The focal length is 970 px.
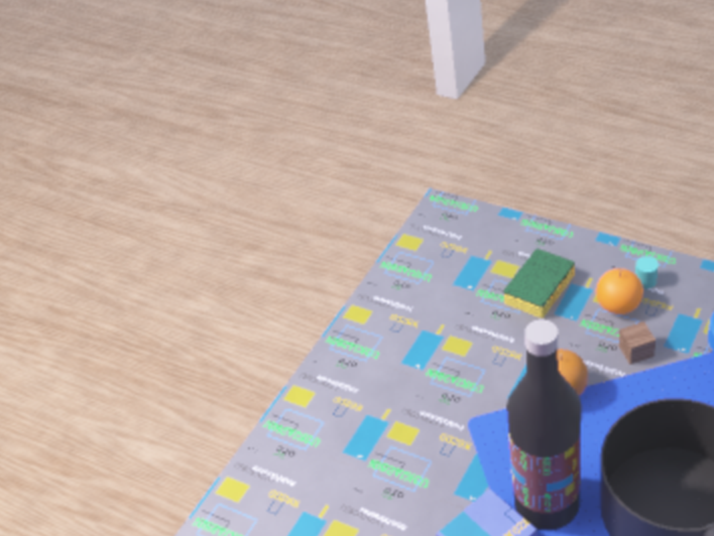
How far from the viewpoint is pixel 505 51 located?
2834 mm

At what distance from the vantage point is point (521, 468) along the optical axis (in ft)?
3.25

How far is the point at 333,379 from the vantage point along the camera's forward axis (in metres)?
1.27

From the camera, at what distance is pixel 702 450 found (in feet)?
3.56

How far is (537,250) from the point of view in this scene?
1340mm

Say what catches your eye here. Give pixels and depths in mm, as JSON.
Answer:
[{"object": "block", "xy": [636, 343], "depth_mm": 1187}, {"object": "sponge", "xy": [539, 283], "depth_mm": 1296}]

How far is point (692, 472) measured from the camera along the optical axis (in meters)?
1.07

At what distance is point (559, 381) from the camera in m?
0.92

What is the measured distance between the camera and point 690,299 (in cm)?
126.8
